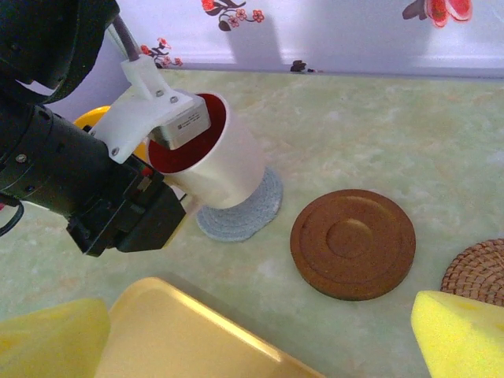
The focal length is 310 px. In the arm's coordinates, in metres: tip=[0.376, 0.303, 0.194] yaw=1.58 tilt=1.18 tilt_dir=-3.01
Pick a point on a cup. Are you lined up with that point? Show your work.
Cup: at (224, 165)
Spot straight below the gripper: below the image
Gap right in the image ≈ -0.048 m
Gap up in the image ≈ 0.147 m
Image right, in the arm's axes = (cos(yaw), sin(yaw)) = (cos(1.58), sin(1.58)) = (-0.009, 1.000)
Image up, in the arm's axes = (-sin(yaw), cos(yaw)) = (-1.000, -0.009)
Move = gap right × image right + gap up × image up = -0.048 × (-0.009, 1.000) + 0.147 × (-1.000, -0.009) = (-0.147, -0.049) m
Target = tip + move = (0.376, 0.303) + (-0.147, -0.049) = (0.229, 0.254) m
Length of the move = √((-0.147)² + (-0.049)²) = 0.155 m
Lined up (within 0.02 m)? 0.155 ≥ 0.02, so no
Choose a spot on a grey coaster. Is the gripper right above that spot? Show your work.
Grey coaster: at (245, 216)
Spot straight below the gripper: below the image
Gap right in the image ≈ -0.063 m
Gap up in the image ≈ 0.169 m
Image right, in the arm's axes = (cos(yaw), sin(yaw)) = (cos(1.58), sin(1.58)) = (-0.009, 1.000)
Image up, in the arm's axes = (-sin(yaw), cos(yaw)) = (-1.000, -0.009)
Move = gap right × image right + gap up × image up = -0.063 × (-0.009, 1.000) + 0.169 × (-1.000, -0.009) = (-0.168, -0.065) m
Target = tip + move = (0.376, 0.303) + (-0.168, -0.065) = (0.208, 0.238) m
Length of the move = √((-0.168)² + (-0.065)²) = 0.180 m
Lined up (within 0.02 m)? 0.180 ≥ 0.02, so no
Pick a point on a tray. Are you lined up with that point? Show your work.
Tray: at (181, 323)
Spot straight below the gripper: below the image
Gap right in the image ≈ -0.127 m
Gap up in the image ≈ 0.064 m
Image right, in the arm's axes = (cos(yaw), sin(yaw)) = (cos(1.58), sin(1.58)) = (-0.009, 1.000)
Image up, in the arm's axes = (-sin(yaw), cos(yaw)) = (-1.000, -0.009)
Move = gap right × image right + gap up × image up = -0.127 × (-0.009, 1.000) + 0.064 × (-1.000, -0.009) = (-0.063, -0.128) m
Target = tip + move = (0.376, 0.303) + (-0.063, -0.128) = (0.313, 0.175) m
Length of the move = √((-0.063)² + (-0.128)²) = 0.143 m
Lined up (within 0.02 m)? 0.143 ≥ 0.02, so no
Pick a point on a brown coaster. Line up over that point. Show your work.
Brown coaster: at (353, 242)
Spot straight below the gripper: below the image
Gap right in the image ≈ 0.040 m
Gap up in the image ≈ 0.115 m
Image right, in the arm's axes = (cos(yaw), sin(yaw)) = (cos(1.58), sin(1.58)) = (-0.009, 1.000)
Image up, in the arm's axes = (-sin(yaw), cos(yaw)) = (-1.000, -0.009)
Move = gap right × image right + gap up × image up = 0.040 × (-0.009, 1.000) + 0.115 × (-1.000, -0.009) = (-0.115, 0.039) m
Target = tip + move = (0.376, 0.303) + (-0.115, 0.039) = (0.261, 0.342) m
Length of the move = √((-0.115)² + 0.039²) = 0.121 m
Already lined up (within 0.02 m)? 0.121 ≥ 0.02, so no
